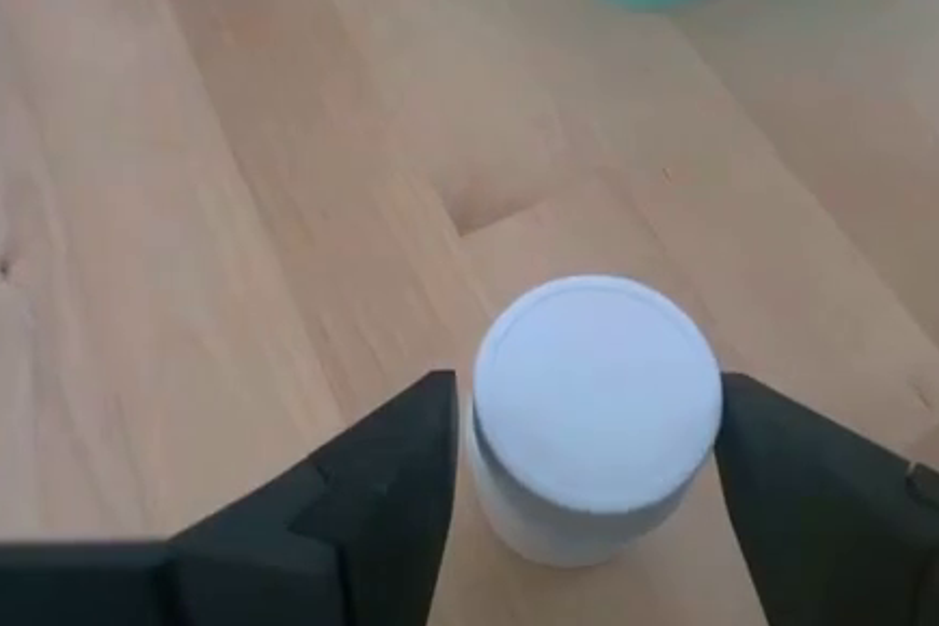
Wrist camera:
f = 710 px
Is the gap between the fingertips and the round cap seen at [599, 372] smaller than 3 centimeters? Yes.
